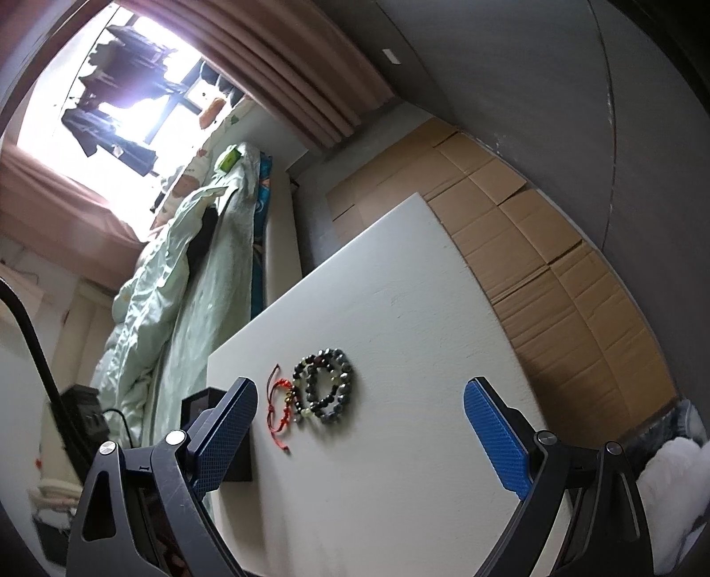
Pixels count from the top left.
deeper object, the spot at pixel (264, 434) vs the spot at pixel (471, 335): The spot at pixel (264, 434)
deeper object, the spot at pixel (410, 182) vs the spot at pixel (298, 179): The spot at pixel (298, 179)
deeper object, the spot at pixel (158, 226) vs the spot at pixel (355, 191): The spot at pixel (158, 226)
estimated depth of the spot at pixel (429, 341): 8 in
